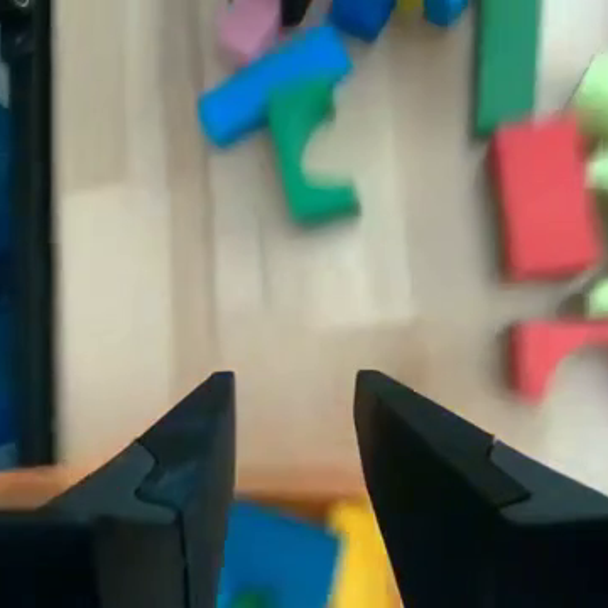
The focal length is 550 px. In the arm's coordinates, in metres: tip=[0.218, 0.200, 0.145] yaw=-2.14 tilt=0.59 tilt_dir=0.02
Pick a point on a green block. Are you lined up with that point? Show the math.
Green block: pixel (509, 34)
Going straight down, the gripper lands at: (385, 380)
Gap right in the picture ≈ 0.057 m
Gap up in the picture ≈ 0.148 m
Picture right, in the arm's axes = (cos(yaw), sin(yaw)) = (cos(-2.14), sin(-2.14)) = (-0.539, -0.842)
Picture up, in the arm's axes = (-sin(yaw), cos(yaw)) = (0.842, -0.539)
Move = gap right × picture right + gap up × picture up = 0.057 × (-0.539, -0.842) + 0.148 × (0.842, -0.539) = (0.094, -0.128) m
Goal = tip + move = (0.218, 0.200) + (0.094, -0.128) = (0.312, 0.072) m
Distance to move = √(0.094² + (-0.128)²) = 0.159 m
Lined up (within 0.02 m)? 0.159 ≥ 0.02, so no
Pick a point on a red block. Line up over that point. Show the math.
Red block: pixel (553, 247)
Going straight down, the gripper lands at: (385, 380)
Gap right in the picture ≈ 0.066 m
Gap up in the picture ≈ 0.051 m
Picture right, in the arm's axes = (cos(yaw), sin(yaw)) = (cos(-2.14), sin(-2.14)) = (-0.539, -0.842)
Picture up, in the arm's axes = (-sin(yaw), cos(yaw)) = (0.842, -0.539)
Move = gap right × picture right + gap up × picture up = 0.066 × (-0.539, -0.842) + 0.051 × (0.842, -0.539) = (0.007, -0.083) m
Goal = tip + move = (0.218, 0.200) + (0.007, -0.083) = (0.225, 0.117) m
Distance to move = √(0.007² + (-0.083)²) = 0.083 m
Lined up before moving (within 0.02 m)? 0.083 ≥ 0.02, so no
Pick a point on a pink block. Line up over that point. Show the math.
Pink block: pixel (254, 26)
Going straight down, the gripper lands at: (385, 380)
Gap right in the picture ≈ -0.056 m
Gap up in the picture ≈ 0.169 m
Picture right, in the arm's axes = (cos(yaw), sin(yaw)) = (cos(-2.14), sin(-2.14)) = (-0.539, -0.842)
Picture up, in the arm's axes = (-sin(yaw), cos(yaw)) = (0.842, -0.539)
Move = gap right × picture right + gap up × picture up = -0.056 × (-0.539, -0.842) + 0.169 × (0.842, -0.539) = (0.172, -0.044) m
Goal = tip + move = (0.218, 0.200) + (0.172, -0.044) = (0.390, 0.156) m
Distance to move = √(0.172² + (-0.044)²) = 0.178 m
Lined up before moving (within 0.02 m)? 0.178 ≥ 0.02, so no
